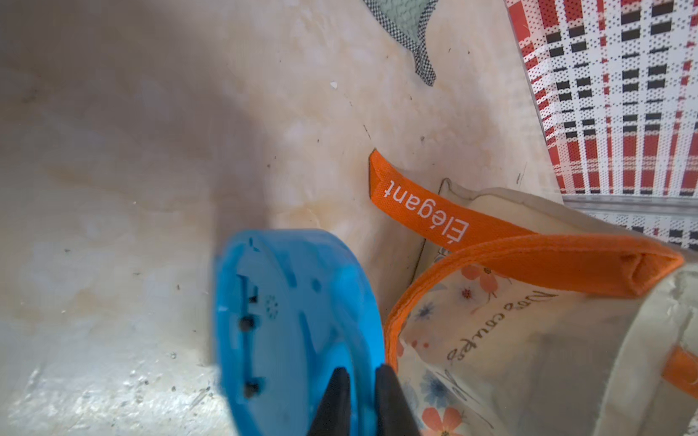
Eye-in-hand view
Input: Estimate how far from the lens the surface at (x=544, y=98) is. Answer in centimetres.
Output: 60.1 centimetres
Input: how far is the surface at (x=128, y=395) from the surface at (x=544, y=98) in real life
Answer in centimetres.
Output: 77.9 centimetres
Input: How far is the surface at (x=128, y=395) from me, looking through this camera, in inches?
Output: 6.1 inches
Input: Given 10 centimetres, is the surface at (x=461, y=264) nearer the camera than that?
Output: No
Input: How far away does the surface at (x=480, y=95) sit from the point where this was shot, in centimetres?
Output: 39.3 centimetres
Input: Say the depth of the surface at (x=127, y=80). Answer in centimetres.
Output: 14.5 centimetres
